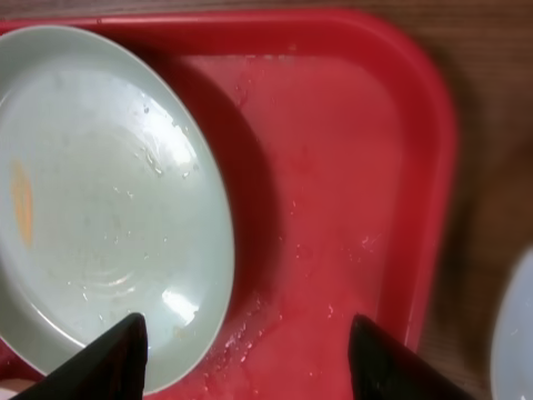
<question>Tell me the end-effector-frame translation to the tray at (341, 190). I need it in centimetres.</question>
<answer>right by 3.8 cm, up by 1.3 cm, forward by 6.3 cm</answer>
